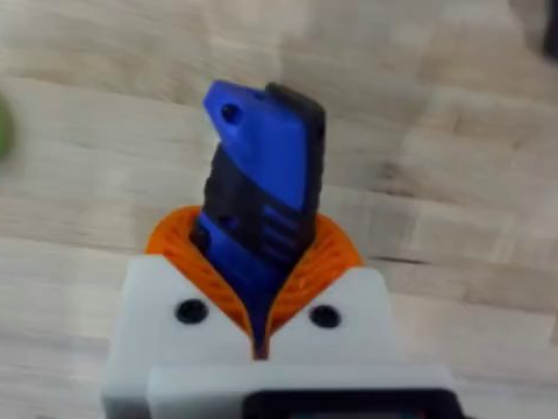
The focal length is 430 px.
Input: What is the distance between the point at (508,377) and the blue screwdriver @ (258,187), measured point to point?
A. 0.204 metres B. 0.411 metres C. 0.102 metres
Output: B
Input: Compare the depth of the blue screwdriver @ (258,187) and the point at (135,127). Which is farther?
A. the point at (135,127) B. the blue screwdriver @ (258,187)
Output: A
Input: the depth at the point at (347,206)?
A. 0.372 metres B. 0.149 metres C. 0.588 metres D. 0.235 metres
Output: A
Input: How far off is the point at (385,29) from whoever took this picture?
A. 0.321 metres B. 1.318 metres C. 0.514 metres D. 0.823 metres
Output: A
